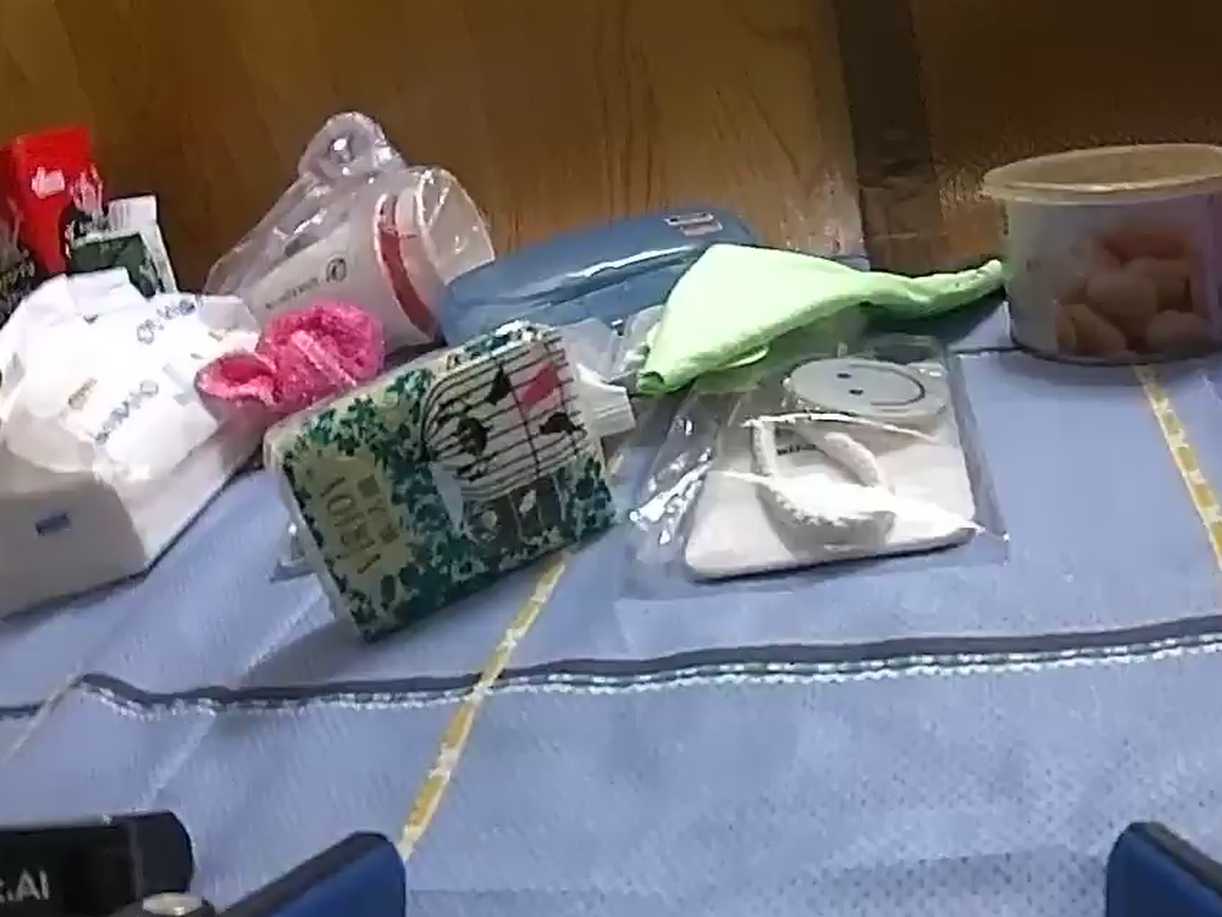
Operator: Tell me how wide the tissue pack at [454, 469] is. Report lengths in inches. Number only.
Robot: 2.9
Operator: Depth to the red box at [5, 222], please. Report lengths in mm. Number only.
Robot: 461
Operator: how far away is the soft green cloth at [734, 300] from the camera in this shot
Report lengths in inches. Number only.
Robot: 12.4
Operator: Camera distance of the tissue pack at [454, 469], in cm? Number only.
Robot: 24.7
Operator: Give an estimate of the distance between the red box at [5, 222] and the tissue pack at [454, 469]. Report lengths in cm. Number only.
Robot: 43.1
